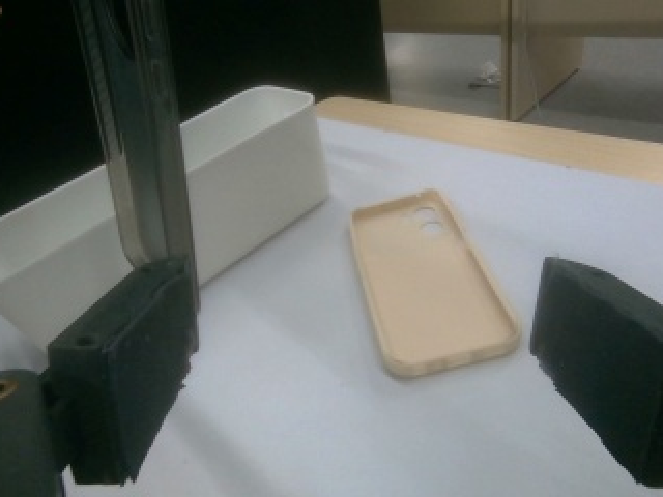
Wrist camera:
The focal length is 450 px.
From where this photo was taken, how far away is the point at (255, 334)?
a) 0.312 m b) 0.534 m
a)
What depth does the camera see the point at (17, 117) at?
a) 1.489 m b) 0.838 m
b)
How much farther from the camera is the point at (415, 185) than the point at (411, 251)?
a) 0.151 m b) 0.067 m c) 0.100 m d) 0.044 m
b)
Is the point at (127, 338) nearer the camera than the point at (54, 322) is?
a) No b) Yes
b)
Does the point at (195, 30) fall at a range of less than 0.6 m from the camera?
a) Yes b) No
b)
Straight-line distance, the point at (415, 185) to the point at (54, 322)?
a) 0.301 m b) 0.142 m
a)
